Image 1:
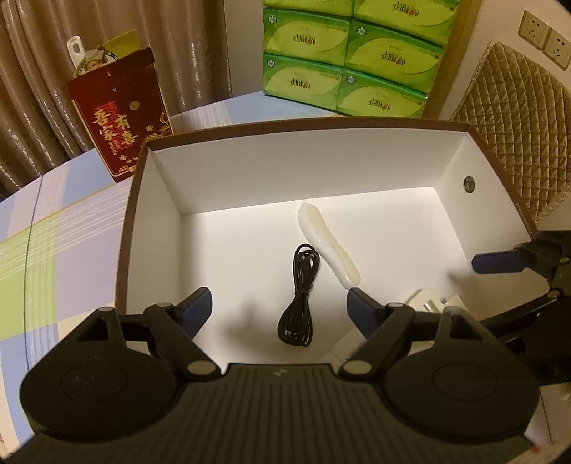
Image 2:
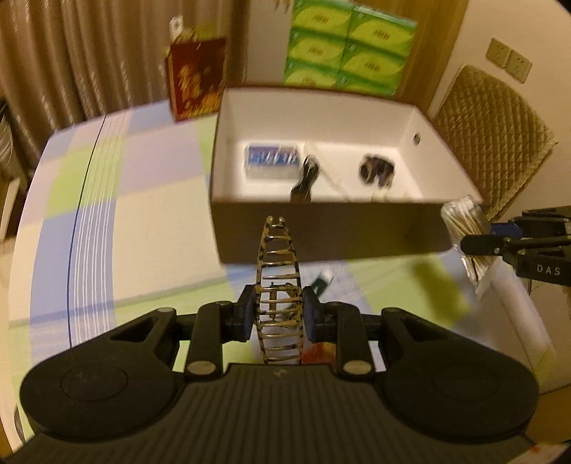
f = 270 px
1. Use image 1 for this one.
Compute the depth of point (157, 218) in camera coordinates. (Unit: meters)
About 0.213 metres.
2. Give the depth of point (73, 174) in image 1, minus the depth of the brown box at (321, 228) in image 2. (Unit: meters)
0.075 metres.
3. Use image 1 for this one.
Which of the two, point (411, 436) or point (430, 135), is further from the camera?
Point (430, 135).
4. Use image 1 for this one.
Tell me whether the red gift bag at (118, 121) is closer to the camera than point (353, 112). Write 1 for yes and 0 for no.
1
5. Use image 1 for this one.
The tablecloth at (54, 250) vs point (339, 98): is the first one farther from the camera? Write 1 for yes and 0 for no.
0
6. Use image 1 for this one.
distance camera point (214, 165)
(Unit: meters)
About 0.236 metres.
